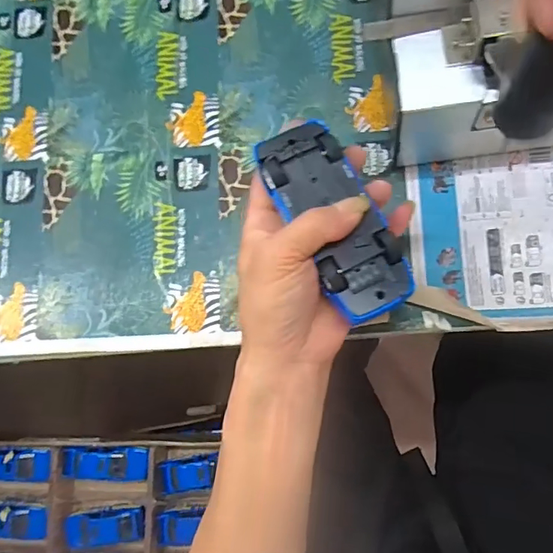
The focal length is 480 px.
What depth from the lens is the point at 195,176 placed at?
380mm

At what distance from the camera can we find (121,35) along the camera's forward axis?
41.6 cm

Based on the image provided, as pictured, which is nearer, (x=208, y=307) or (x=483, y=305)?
(x=483, y=305)

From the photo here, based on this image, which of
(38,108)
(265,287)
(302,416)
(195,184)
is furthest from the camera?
(38,108)

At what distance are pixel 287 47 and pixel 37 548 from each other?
0.797 metres

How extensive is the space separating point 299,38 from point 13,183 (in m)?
0.253

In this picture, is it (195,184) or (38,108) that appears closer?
(195,184)

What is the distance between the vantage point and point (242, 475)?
294mm

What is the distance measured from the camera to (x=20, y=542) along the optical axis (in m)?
0.764

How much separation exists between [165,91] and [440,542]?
1.500ft

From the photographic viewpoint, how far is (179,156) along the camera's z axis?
385 millimetres

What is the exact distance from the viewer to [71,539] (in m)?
0.735

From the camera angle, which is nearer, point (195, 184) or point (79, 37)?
point (195, 184)

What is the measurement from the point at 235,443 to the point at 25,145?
0.965 feet

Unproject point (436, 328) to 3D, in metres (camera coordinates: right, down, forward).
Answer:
(0.112, 0.036, 0.324)

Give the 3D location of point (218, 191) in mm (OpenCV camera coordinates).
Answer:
(-42, -64, 374)

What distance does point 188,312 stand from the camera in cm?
36.0

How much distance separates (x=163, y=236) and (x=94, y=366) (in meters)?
0.930

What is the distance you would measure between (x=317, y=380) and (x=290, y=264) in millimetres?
81

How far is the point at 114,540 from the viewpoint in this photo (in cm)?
70.9

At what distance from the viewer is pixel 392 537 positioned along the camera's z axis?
43.9cm

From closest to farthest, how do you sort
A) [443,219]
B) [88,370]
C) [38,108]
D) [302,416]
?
[302,416]
[443,219]
[38,108]
[88,370]

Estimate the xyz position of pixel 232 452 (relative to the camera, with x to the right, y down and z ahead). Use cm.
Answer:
(-2.7, 10.9, 29.9)
